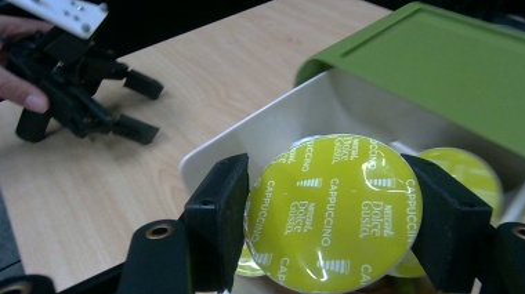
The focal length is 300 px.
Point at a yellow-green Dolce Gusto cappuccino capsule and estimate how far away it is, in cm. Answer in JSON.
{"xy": [332, 220], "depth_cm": 7.9}
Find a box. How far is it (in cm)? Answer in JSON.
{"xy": [435, 80], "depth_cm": 17.6}
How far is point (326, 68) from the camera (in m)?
0.197
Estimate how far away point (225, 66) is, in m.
0.422
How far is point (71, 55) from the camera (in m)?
0.273
